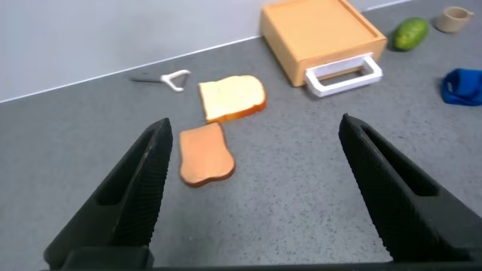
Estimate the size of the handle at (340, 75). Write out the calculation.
Actual span ≈ 15.2 cm
Opposite edges: (307, 84), (379, 66)
Span in pixels = √((379 − 307)² + (84 − 66)²) = 74 px
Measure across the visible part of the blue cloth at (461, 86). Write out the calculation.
Actual span ≈ 6.8 cm
Opposite edges: (461, 68), (461, 104)
Span in pixels = 104 − 68 = 36 px
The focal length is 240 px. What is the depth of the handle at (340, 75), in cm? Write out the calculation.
Depth = focal length × actual span / span in pixels = 240 × 15.2 / 74 = 49.3 cm
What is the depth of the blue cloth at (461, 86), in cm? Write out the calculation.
Depth = focal length × actual span / span in pixels = 240 × 6.8 / 36 = 45.3 cm
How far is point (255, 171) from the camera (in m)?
0.435
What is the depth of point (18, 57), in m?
0.512
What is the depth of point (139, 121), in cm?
51.5
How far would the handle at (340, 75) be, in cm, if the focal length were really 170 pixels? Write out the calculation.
Depth = focal length × actual span / span in pixels = 170 × 15.2 / 74 = 34.9 cm
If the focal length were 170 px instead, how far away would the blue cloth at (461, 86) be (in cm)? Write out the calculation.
Depth = focal length × actual span / span in pixels = 170 × 6.8 / 36 = 32.1 cm
